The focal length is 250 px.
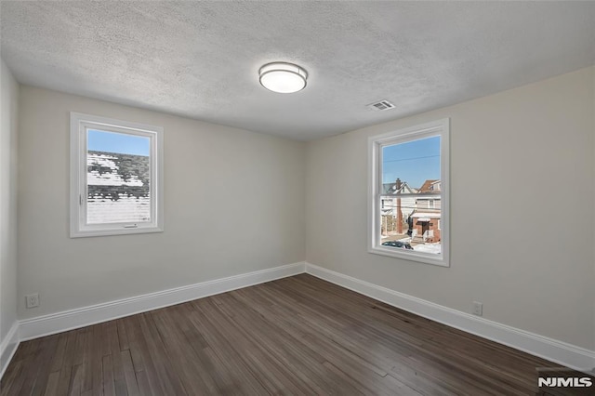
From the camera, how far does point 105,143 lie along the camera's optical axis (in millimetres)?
2965

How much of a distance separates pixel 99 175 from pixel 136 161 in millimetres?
424

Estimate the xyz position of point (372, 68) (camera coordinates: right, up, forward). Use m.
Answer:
(0.64, 1.10, 2.11)

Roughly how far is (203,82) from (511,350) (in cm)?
388

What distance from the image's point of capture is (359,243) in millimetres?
3875

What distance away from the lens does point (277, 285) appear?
13.4 ft

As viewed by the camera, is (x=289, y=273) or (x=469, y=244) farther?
(x=289, y=273)

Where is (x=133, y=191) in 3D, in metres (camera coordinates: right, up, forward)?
(-2.09, 0.09, 3.16)

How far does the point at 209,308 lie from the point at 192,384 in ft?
4.45

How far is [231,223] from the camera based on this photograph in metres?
3.93

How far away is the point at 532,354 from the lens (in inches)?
89.2

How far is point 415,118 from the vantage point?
3209mm

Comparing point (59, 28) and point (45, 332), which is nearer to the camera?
point (59, 28)

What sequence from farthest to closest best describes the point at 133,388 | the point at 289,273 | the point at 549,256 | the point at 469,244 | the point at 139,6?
the point at 289,273 → the point at 469,244 → the point at 549,256 → the point at 133,388 → the point at 139,6

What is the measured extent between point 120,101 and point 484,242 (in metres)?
4.34

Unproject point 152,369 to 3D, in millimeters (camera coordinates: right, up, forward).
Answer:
(-1214, -1440, 2080)

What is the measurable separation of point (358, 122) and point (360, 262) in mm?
2110

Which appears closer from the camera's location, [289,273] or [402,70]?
[402,70]

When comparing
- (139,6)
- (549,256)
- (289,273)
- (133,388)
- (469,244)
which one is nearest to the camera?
(139,6)

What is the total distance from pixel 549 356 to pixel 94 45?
4.51m

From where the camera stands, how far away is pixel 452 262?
9.36ft

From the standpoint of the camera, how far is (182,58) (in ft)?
6.48

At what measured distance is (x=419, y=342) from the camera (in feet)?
8.13
